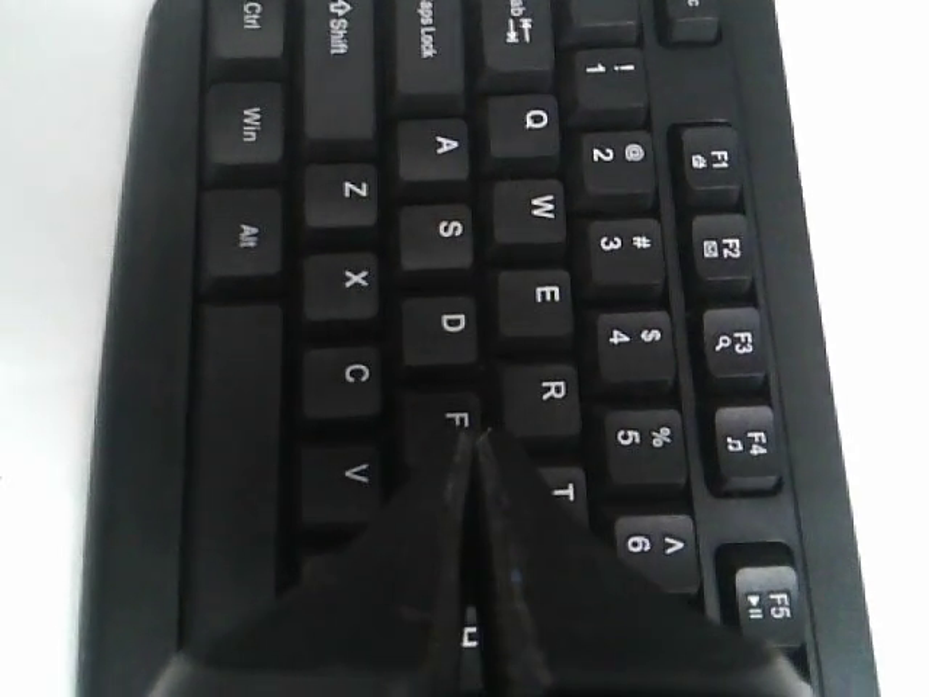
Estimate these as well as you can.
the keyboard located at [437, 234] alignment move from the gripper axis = 0.006 m left, 0.039 m up
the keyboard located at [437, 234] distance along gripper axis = 0.041 m
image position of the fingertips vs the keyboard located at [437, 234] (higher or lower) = lower
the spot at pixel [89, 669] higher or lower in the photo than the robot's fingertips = lower
